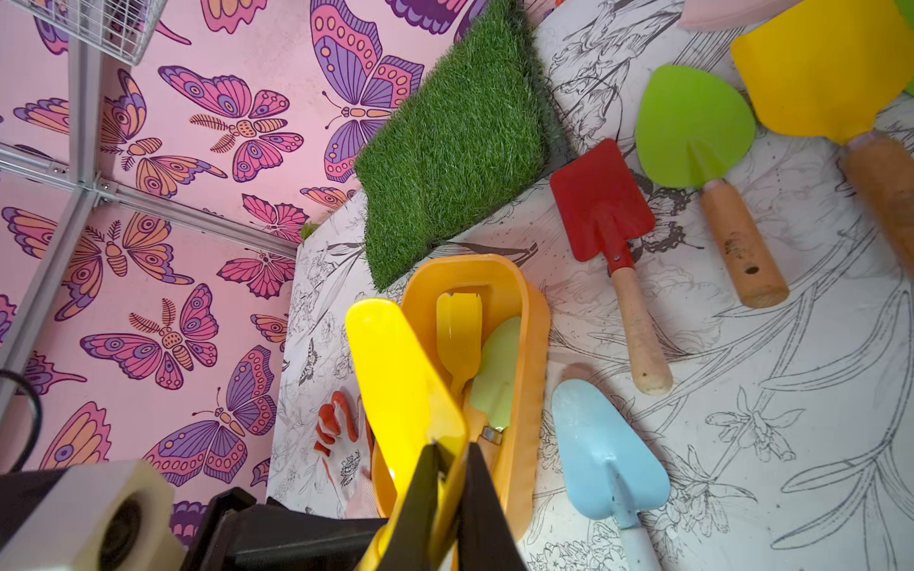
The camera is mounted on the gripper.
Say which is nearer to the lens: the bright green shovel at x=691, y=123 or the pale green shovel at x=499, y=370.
The nearer one is the bright green shovel.

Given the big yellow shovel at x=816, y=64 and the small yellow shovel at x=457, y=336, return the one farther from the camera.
The small yellow shovel is more distant.

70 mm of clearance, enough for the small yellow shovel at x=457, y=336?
Yep

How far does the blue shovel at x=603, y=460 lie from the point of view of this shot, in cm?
Around 24.5 cm.

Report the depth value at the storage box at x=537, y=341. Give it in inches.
It's about 10.5 in away.

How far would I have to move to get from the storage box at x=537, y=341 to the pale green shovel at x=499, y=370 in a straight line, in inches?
It comes to 2.6 in.

